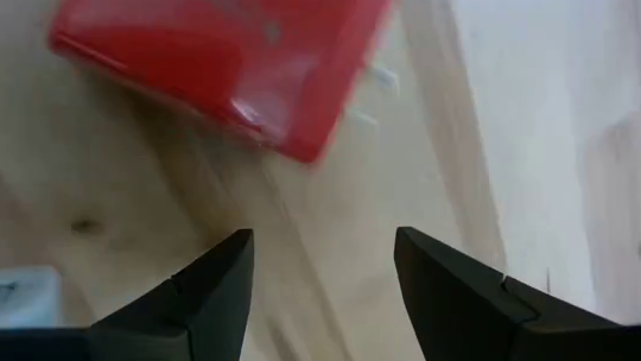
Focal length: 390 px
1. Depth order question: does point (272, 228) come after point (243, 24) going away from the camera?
Yes.
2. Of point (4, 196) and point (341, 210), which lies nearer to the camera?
point (4, 196)
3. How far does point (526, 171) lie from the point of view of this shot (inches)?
6.0
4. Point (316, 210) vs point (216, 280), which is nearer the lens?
point (216, 280)
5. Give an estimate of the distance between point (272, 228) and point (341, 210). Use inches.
0.9
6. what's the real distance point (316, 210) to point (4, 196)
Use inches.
3.2
